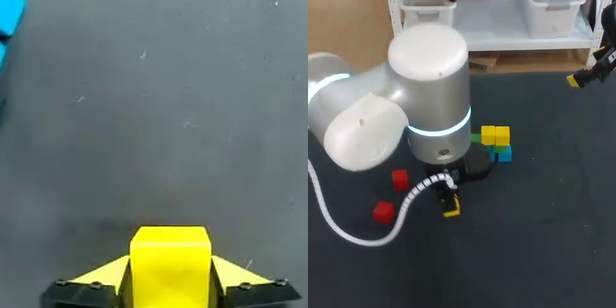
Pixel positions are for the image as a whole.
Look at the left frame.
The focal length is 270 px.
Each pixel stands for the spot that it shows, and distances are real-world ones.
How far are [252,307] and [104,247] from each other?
99mm

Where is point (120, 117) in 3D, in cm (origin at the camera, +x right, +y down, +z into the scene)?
(-1.9, -2.0, 14.6)

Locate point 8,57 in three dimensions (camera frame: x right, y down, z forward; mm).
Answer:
(-102, -67, 159)

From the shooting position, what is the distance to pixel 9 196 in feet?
0.507

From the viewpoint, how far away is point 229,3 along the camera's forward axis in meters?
0.141

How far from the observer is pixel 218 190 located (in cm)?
13.8

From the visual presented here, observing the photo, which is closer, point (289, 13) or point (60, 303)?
point (60, 303)

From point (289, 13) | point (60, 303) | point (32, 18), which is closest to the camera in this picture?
point (60, 303)

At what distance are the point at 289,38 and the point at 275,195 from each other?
93mm

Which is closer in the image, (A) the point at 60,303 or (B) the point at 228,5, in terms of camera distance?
(A) the point at 60,303

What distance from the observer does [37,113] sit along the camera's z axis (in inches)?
6.03

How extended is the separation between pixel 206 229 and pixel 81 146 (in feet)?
0.271

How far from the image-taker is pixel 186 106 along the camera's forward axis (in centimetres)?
14.1

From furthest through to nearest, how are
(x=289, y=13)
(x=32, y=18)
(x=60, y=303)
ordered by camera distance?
(x=32, y=18)
(x=289, y=13)
(x=60, y=303)

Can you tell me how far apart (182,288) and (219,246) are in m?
0.048

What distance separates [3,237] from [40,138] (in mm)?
73

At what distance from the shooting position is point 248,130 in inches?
5.38

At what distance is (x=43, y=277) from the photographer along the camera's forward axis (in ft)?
0.491

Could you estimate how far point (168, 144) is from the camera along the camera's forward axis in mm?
142

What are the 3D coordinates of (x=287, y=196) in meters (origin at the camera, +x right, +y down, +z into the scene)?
(0.072, 0.023, 0.132)

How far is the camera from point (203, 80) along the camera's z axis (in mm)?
141

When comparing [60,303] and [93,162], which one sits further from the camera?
[93,162]

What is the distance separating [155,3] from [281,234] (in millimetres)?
155
